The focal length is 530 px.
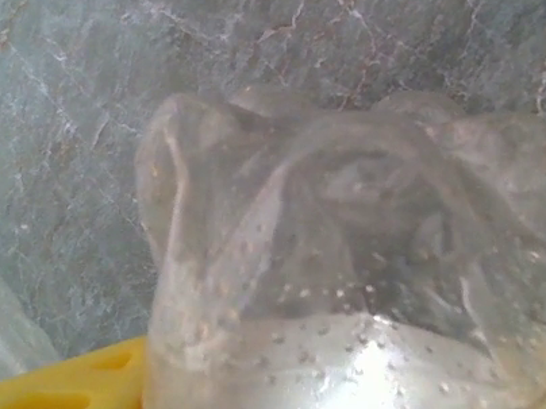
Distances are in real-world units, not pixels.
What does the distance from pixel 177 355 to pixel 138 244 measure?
7.8 centimetres

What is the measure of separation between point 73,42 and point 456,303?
0.412 ft

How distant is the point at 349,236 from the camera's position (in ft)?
0.232

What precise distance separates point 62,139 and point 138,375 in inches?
3.85

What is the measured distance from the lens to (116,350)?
0.291 ft

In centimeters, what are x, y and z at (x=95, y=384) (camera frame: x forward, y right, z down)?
(7.8, -2.4, 2.4)

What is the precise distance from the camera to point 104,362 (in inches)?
3.34

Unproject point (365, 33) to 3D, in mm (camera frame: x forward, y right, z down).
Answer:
(98, 18, -33)

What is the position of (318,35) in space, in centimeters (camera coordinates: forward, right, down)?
(10.4, 0.9, -3.4)

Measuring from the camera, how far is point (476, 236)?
0.238 ft

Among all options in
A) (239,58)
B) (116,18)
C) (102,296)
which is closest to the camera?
(239,58)

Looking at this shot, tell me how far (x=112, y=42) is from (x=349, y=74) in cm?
6.9

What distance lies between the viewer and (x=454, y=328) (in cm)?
6.5

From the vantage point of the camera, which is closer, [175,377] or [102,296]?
[175,377]

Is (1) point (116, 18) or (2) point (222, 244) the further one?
(1) point (116, 18)

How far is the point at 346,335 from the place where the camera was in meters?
0.064

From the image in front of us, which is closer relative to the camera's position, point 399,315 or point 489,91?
point 399,315

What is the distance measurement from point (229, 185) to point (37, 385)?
0.038 m

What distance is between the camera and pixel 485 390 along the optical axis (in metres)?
0.062

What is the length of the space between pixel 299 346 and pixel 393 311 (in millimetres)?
12

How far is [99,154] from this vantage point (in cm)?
14.9

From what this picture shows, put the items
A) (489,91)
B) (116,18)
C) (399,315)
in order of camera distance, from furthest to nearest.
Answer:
(116,18) > (489,91) > (399,315)

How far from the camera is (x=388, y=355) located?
6.2 centimetres
